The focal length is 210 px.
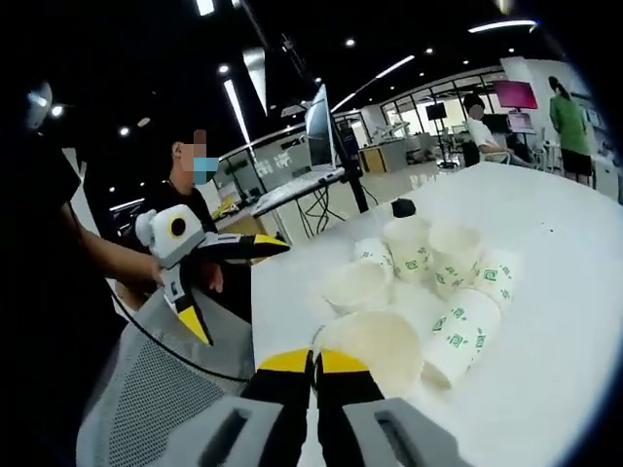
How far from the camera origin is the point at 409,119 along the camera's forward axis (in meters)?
4.134

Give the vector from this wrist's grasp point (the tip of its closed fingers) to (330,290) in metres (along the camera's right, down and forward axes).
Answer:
(0.009, -0.011, 0.099)

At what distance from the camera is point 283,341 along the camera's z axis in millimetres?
284

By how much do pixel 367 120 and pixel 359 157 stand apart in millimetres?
1191

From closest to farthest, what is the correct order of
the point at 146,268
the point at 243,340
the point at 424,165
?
the point at 146,268, the point at 243,340, the point at 424,165

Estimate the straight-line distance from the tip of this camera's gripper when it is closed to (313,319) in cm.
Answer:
18.6

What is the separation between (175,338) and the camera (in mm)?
212

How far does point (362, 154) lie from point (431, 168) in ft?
6.233

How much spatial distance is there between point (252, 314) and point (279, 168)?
564.7 cm

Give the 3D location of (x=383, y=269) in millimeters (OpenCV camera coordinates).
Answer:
(78, 21, 216)

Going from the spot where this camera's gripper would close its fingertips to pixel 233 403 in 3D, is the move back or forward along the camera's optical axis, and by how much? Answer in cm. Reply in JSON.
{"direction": "back", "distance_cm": 7.7}

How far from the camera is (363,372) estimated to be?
79mm

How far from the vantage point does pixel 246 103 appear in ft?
10.723

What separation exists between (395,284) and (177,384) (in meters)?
0.341

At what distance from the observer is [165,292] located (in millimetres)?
199

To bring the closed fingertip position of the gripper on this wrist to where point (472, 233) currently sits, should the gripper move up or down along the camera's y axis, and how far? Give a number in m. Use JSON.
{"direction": "up", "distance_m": 0.078}

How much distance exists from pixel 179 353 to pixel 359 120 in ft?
20.098

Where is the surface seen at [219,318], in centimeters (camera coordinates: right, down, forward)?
(-15.7, 11.5, 30.7)

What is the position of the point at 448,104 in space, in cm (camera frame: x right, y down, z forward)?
(332.5, -358.6, 319.4)

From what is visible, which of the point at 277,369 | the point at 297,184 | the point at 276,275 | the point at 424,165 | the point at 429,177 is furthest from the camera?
the point at 424,165

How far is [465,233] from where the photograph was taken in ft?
0.687

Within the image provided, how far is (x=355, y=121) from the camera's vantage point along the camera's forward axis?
481.7 cm

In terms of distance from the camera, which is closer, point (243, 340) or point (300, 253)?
point (243, 340)

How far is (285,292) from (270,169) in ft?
18.387

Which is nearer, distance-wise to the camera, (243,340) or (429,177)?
(243,340)

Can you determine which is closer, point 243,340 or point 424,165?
point 243,340

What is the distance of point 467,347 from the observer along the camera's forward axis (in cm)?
12.3
